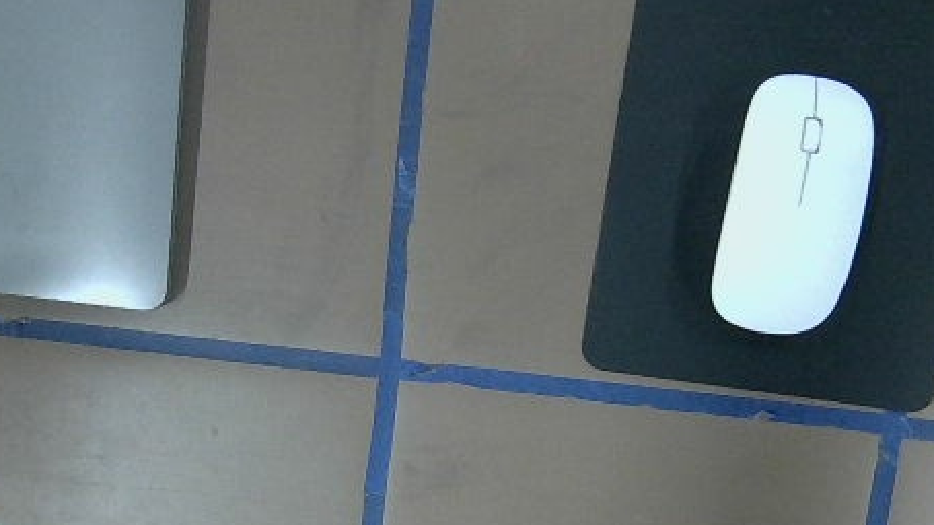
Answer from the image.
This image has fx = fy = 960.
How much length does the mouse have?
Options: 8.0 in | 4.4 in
4.4 in
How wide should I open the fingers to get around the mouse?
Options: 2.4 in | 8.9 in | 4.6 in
2.4 in
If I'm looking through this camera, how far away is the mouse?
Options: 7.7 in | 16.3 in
16.3 in
